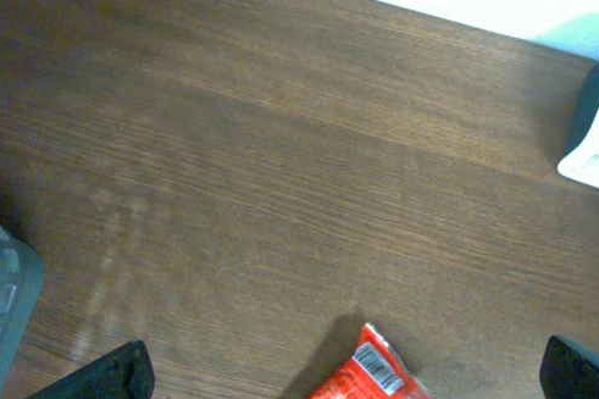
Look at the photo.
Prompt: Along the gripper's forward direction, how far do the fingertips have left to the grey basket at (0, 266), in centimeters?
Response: 17.0 cm.

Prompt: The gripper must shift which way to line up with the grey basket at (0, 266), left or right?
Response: Left.

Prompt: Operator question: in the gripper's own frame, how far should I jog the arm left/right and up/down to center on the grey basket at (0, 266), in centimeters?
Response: 25.5 cm to the left; 8.3 cm down.

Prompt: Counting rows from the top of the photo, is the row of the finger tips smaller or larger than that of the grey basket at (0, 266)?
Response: Larger.

